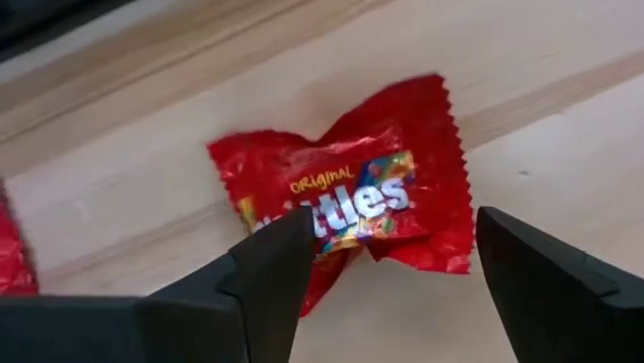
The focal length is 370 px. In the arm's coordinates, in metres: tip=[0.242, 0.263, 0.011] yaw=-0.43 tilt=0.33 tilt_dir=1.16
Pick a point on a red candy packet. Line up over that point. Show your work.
Red candy packet: at (353, 195)
Going straight down, the gripper lands at: (399, 225)
Gap right in the image ~ -0.014 m
Gap up in the image ~ 0.009 m
Image right, in the arm's axes = (cos(yaw), sin(yaw)) = (cos(-0.43), sin(-0.43)) = (0.909, -0.417)
Image up, in the arm's axes = (-sin(yaw), cos(yaw)) = (0.417, 0.909)
Move = gap right * image right + gap up * image up = -0.014 * (0.909, -0.417) + 0.009 * (0.417, 0.909) = (-0.009, 0.014) m
New position = tip + move = (0.242, 0.263) + (-0.009, 0.014) = (0.233, 0.277) m
Distance to move = sqrt((-0.009)**2 + 0.014**2) = 0.017 m
Lined up already (within 0.02 m)? 0.017 < 0.02, so yes
